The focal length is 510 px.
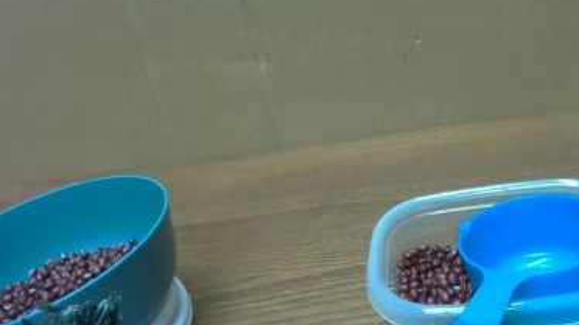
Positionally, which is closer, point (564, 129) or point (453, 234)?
point (453, 234)

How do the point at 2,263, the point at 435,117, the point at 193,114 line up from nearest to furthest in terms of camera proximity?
the point at 2,263 < the point at 435,117 < the point at 193,114

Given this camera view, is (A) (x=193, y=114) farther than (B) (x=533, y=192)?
Yes

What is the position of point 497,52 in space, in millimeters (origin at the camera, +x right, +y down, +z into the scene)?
(242, -129, 556)

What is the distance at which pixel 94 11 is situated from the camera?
64.2cm

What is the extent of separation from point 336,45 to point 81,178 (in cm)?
41.3

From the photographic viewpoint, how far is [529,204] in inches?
12.18

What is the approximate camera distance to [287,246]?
0.468 metres

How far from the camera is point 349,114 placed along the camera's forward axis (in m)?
0.632

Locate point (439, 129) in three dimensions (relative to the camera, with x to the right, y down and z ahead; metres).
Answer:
(0.187, -0.041, 0.605)

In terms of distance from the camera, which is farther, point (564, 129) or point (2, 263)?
point (564, 129)

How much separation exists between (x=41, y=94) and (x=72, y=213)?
1.123 ft

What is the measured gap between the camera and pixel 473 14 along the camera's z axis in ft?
1.785

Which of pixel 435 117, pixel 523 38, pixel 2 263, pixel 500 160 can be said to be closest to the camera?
pixel 2 263

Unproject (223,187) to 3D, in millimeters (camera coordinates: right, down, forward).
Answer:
(-75, 29, 616)

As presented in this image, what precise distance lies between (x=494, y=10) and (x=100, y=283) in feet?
1.553

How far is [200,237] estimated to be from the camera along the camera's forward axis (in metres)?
0.525

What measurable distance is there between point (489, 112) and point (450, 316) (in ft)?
1.332

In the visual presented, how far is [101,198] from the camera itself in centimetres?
42.8

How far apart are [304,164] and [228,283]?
216mm

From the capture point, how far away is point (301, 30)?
59.7 centimetres

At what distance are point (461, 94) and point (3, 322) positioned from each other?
1.607ft

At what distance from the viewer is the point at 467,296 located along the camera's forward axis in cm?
28.8
